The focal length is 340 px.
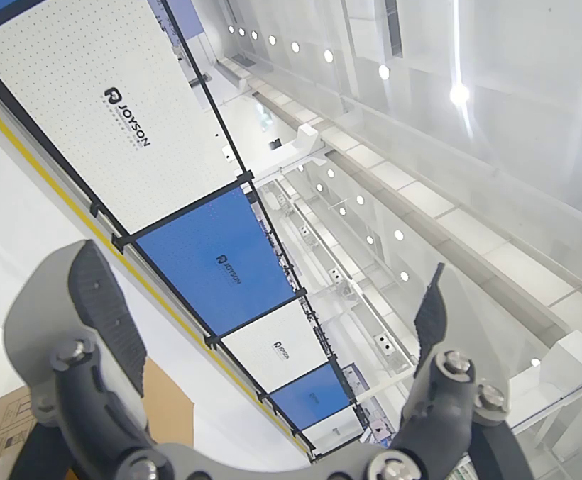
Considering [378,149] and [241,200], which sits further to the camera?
[378,149]

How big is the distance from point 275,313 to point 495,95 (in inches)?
338.71

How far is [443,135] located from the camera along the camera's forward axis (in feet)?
35.285

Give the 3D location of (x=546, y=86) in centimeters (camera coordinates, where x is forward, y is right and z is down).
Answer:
(751.2, 559.4, -336.3)

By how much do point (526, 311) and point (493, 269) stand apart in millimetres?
1286

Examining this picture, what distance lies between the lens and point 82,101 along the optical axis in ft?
6.510

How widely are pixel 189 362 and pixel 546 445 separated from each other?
12538mm

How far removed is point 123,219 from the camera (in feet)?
8.140

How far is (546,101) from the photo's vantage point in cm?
767.0

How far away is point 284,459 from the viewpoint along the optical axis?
4.252 metres

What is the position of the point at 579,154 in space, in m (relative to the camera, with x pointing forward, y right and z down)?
(7.579, 6.378, -1.904)

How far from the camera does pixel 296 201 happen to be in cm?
1497.3

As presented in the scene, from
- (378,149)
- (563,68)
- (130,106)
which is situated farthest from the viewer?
(378,149)

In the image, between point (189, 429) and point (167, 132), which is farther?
point (167, 132)

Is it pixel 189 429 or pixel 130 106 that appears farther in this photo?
pixel 130 106

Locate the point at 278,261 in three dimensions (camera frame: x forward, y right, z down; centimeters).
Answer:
(322.5, -11.3, 20.2)

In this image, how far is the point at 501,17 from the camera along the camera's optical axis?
25.004ft

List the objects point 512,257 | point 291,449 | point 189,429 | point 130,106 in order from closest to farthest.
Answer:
point 189,429 < point 130,106 < point 291,449 < point 512,257

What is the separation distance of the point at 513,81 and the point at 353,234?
7555mm

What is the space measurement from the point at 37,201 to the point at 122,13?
115.7 centimetres

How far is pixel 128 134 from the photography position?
7.139 ft

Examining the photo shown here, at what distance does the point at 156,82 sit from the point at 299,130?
13.256 m

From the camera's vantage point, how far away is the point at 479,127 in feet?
31.369
